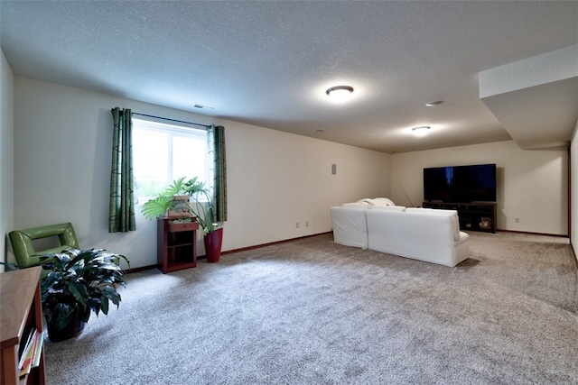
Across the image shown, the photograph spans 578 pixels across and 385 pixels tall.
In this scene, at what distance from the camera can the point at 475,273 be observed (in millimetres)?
3195

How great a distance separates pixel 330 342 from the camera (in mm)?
1826

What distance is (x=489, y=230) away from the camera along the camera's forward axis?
6074 millimetres

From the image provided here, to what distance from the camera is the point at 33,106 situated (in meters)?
2.76

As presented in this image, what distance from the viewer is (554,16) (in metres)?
1.74

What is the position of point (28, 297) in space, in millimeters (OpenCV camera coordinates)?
(-1091, 439, 1073)

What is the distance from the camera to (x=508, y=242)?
4906 mm

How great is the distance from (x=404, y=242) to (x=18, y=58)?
16.1 feet

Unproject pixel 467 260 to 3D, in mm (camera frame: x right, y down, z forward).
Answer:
(2629, 998, 3779)

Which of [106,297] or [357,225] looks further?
[357,225]

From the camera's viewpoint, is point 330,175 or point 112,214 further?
point 330,175

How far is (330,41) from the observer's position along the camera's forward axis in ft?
6.74

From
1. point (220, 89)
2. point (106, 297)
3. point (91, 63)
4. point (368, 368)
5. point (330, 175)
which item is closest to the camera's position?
point (368, 368)

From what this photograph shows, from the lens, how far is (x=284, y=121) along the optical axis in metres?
4.45

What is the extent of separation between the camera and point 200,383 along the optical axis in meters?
1.46

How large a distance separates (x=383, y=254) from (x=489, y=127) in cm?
324

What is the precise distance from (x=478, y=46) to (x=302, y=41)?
1459 millimetres

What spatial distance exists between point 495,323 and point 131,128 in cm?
429

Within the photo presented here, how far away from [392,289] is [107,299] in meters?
2.60

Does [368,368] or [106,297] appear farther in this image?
[106,297]

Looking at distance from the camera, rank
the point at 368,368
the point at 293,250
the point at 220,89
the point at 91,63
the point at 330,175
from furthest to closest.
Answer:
the point at 330,175 > the point at 293,250 > the point at 220,89 > the point at 91,63 > the point at 368,368

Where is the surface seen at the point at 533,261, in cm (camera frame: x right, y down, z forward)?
(350, 100, 368)

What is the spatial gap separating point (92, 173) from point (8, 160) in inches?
29.1
